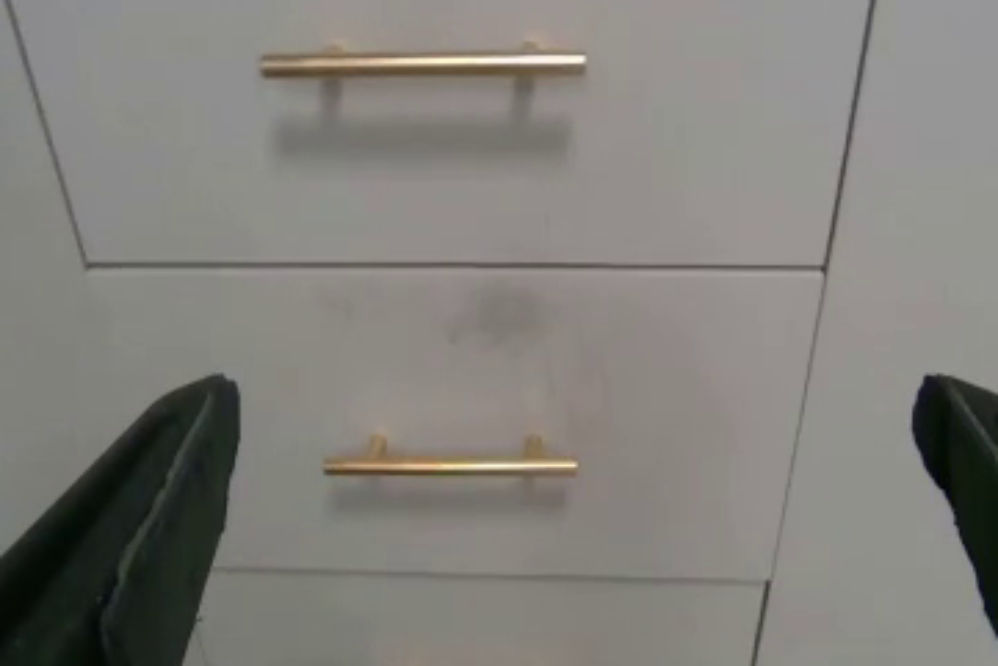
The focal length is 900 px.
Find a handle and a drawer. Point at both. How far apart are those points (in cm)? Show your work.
Handle: at (534, 465), depth ≈ 57.5 cm
Drawer: at (651, 161), depth ≈ 47.6 cm
Offset in the image plane ≈ 17.7 cm
Depth offset = 57.5 − 47.6 = 9.9 cm
Straight-line distance = √(offset in the image plane² + depth offset²) = √(17.7² + 9.9²) = 20.3 cm
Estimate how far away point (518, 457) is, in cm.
59.5
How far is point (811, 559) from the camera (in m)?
0.642
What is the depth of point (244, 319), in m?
0.540
